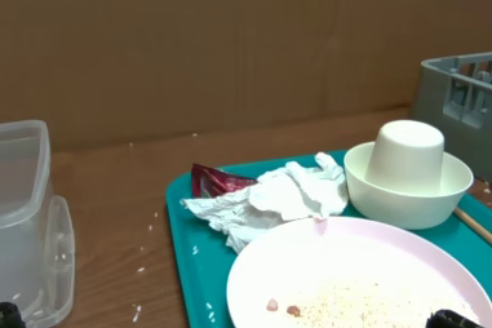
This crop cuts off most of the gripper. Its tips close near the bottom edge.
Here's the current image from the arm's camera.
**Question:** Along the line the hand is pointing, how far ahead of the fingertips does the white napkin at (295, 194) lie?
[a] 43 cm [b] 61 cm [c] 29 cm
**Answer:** c

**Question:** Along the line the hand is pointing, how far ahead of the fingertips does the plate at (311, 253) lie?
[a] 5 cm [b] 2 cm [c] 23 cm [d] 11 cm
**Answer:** c

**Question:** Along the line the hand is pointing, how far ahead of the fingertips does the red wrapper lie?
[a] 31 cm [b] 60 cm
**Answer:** a

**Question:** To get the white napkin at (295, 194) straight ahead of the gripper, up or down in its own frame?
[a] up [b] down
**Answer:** b

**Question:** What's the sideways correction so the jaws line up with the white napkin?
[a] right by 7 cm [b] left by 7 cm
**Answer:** a

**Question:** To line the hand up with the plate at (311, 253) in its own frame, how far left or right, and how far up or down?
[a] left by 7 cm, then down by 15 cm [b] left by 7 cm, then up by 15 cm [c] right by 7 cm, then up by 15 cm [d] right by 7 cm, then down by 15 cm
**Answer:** d

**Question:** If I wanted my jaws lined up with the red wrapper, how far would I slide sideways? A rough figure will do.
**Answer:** left by 1 cm

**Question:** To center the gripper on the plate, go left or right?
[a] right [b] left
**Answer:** a

